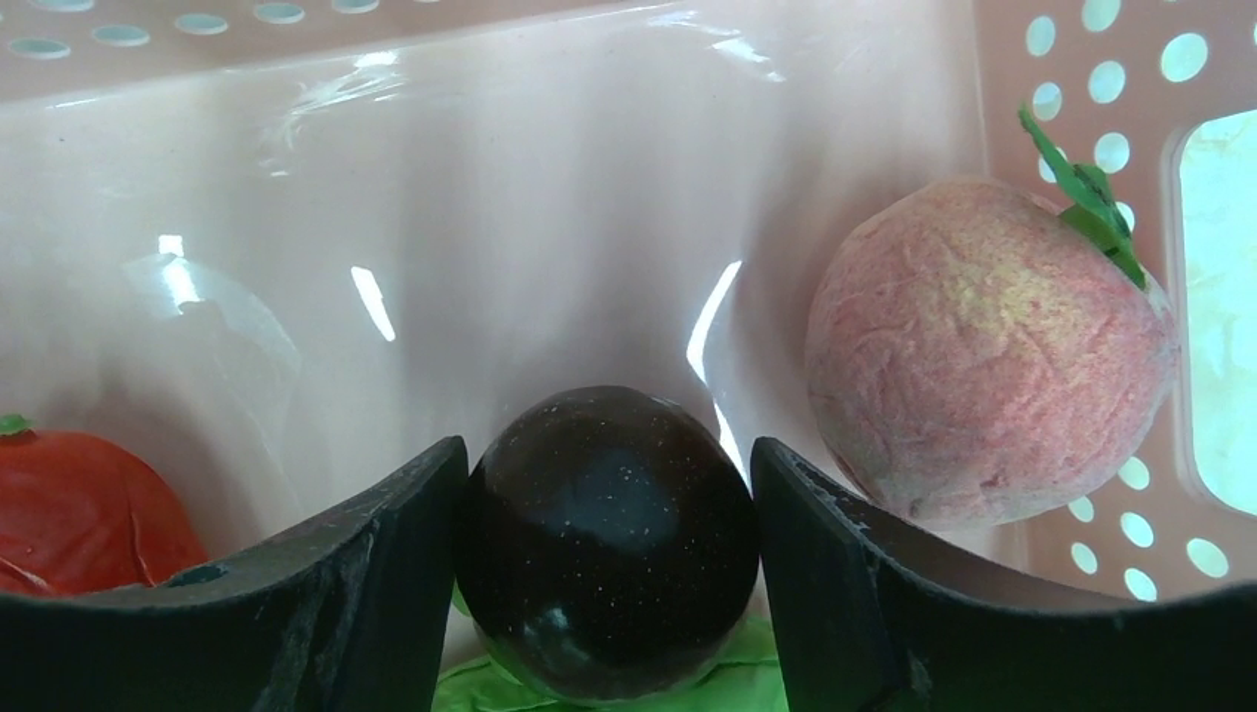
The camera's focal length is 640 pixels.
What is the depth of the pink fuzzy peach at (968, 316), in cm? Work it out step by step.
Physical span ≈ 6.3 cm
Opposite edges: (890, 207), (1093, 490)
Span in pixels = √((1093 − 890)² + (490 − 207)²) = 348 px
Depth = focal length × physical span ÷ span in pixels = 640 × 6.3 ÷ 348 = 11.6 cm
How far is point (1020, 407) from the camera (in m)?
0.107
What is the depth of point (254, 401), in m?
0.156
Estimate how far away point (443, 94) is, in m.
0.151
